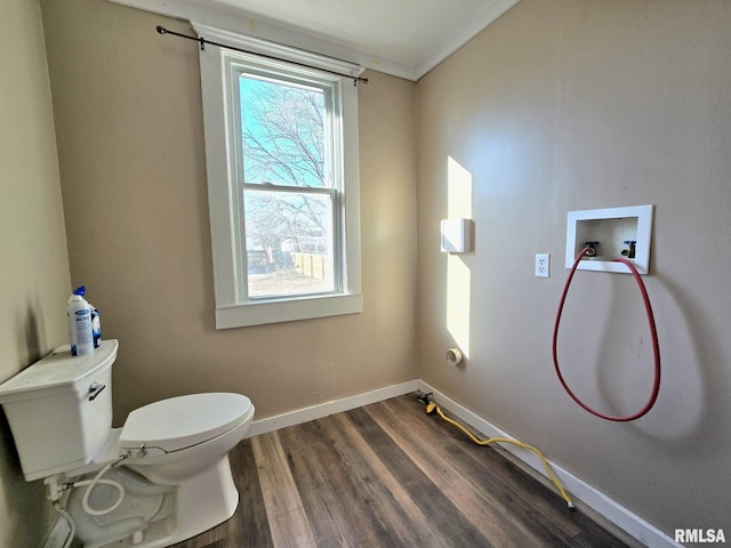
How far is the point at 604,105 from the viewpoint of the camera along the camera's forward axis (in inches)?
47.3

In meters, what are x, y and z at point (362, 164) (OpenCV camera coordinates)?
(-0.02, -0.75, 2.07)

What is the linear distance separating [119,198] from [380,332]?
174 cm

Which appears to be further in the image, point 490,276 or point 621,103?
point 490,276

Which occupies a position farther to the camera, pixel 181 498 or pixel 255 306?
pixel 255 306

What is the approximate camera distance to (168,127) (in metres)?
1.56

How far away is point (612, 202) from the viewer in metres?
1.20

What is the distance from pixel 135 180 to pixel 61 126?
0.35m

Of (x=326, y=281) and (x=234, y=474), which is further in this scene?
(x=326, y=281)

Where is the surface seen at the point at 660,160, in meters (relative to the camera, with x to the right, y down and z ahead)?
(1.04, -0.40, 1.06)

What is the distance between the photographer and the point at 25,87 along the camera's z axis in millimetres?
1171

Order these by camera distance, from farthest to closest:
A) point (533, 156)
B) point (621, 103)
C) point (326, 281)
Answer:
1. point (326, 281)
2. point (533, 156)
3. point (621, 103)

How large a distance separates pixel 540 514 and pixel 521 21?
2283 mm

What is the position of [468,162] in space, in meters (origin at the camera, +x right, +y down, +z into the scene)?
(0.63, -0.68, 1.83)

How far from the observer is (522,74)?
1493mm

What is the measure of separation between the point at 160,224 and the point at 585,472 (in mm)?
2365

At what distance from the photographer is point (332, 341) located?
6.81 ft

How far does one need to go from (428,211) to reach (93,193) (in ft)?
6.30

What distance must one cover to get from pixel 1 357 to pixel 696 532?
2374mm

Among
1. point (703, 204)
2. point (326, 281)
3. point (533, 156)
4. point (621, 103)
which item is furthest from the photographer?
point (326, 281)

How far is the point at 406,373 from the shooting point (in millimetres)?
2395

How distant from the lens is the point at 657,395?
1.09 meters

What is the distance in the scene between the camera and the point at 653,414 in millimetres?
1128
